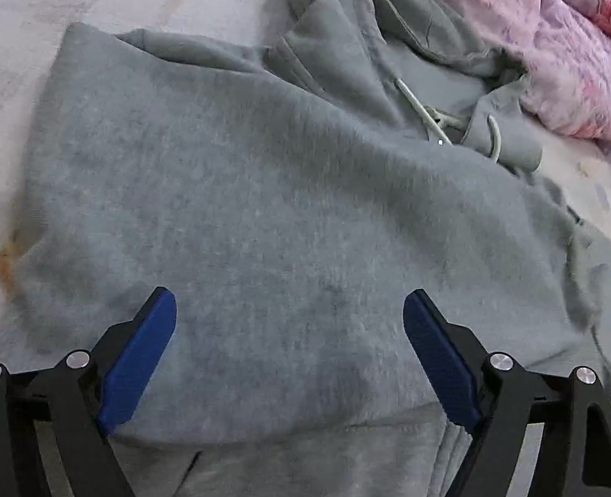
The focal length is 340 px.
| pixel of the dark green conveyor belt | not visible |
| grey hoodie (x, y) | <289, 191> |
